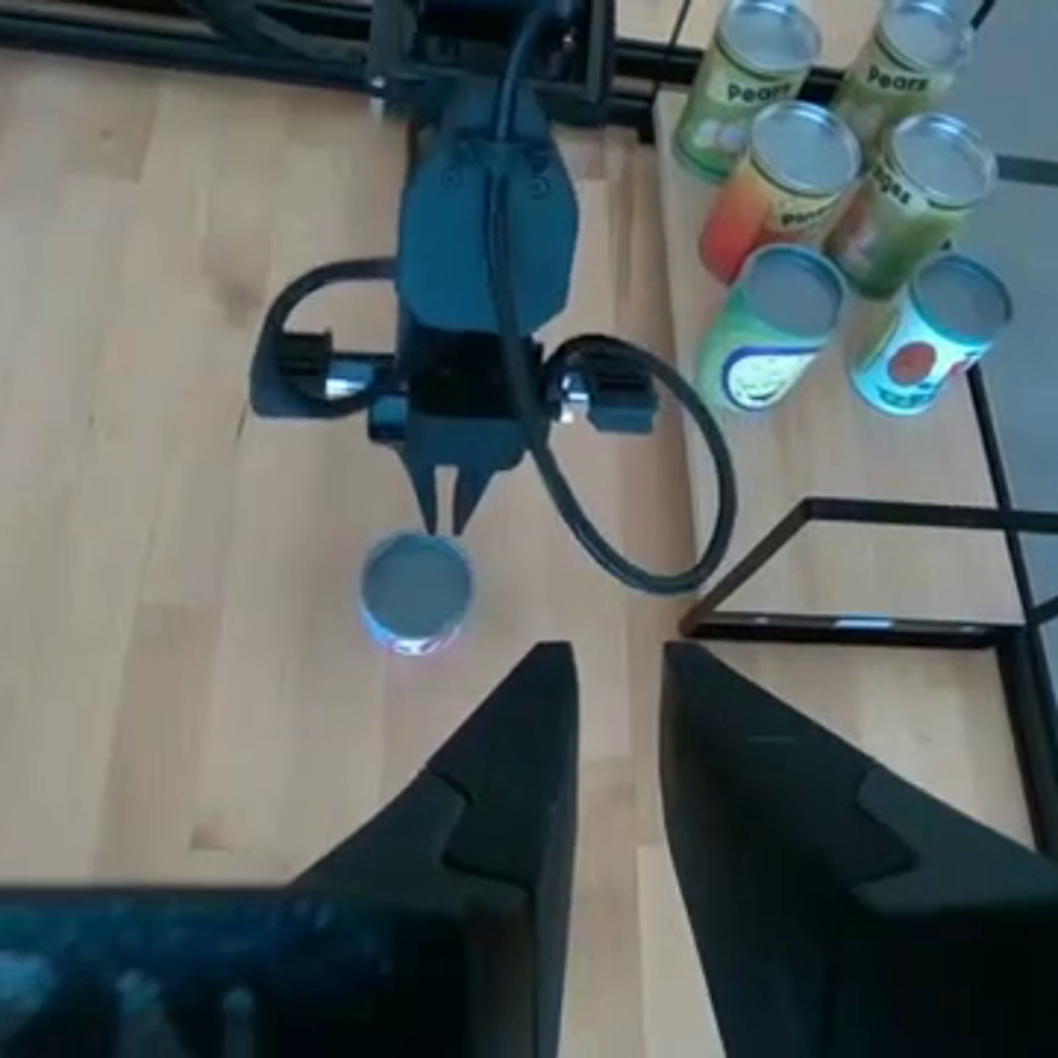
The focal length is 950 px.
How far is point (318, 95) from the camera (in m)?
0.713
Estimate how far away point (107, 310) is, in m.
0.611
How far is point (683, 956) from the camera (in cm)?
50.0
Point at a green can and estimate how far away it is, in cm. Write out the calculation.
Pixel: (777, 324)
Endpoints: (732, 410), (813, 250)
Apparent size = sqrt((813 - 732)**2 + (410 - 250)**2) = 179 px
Physical size ~ 10.3 cm
Depth = focal length * physical size / apparent size = 950 * 10.3 / 179 = 54.7 cm
